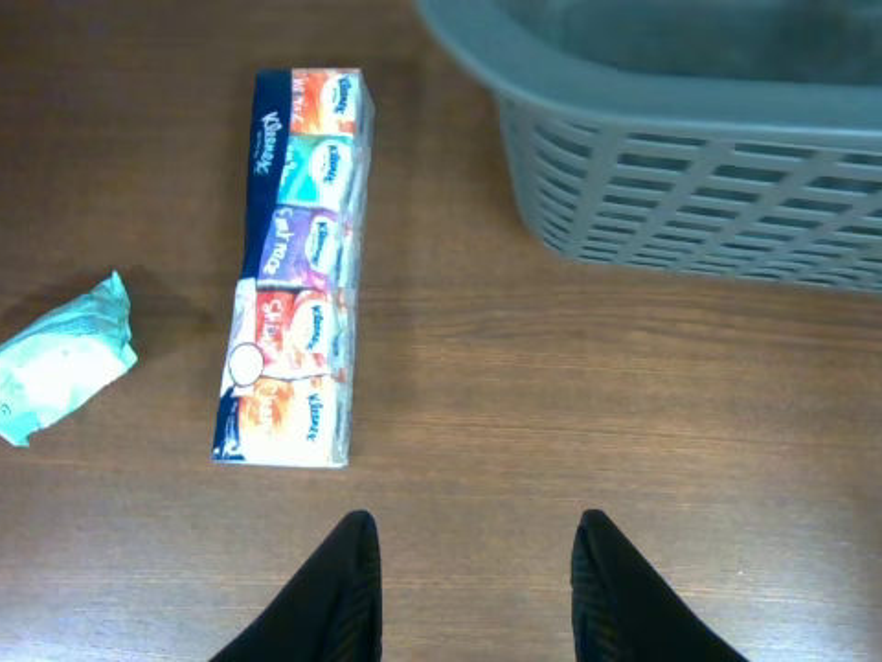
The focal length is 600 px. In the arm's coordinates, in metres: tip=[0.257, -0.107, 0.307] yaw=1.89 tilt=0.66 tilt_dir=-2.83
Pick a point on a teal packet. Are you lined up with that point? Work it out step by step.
Teal packet: at (41, 374)
Spot straight below the gripper: (495, 479)
Gap right in the picture ~ -0.298 m
Gap up in the picture ~ 0.065 m
Picture right, in the arm's axes = (cos(yaw), sin(yaw)) = (cos(1.89), sin(1.89)) = (-0.314, 0.949)
Picture up, in the arm's axes = (-sin(yaw), cos(yaw)) = (-0.949, -0.314)
Move = gap right * picture right + gap up * picture up = -0.298 * (-0.314, 0.949) + 0.065 * (-0.949, -0.314) = (0.032, -0.303) m
New position = tip + move = (0.257, -0.107) + (0.032, -0.303) = (0.289, -0.410) m
Length of the move = sqrt(0.032**2 + (-0.303)**2) = 0.305 m
Lined up (within 0.02 m)? 0.305 >= 0.02, so no
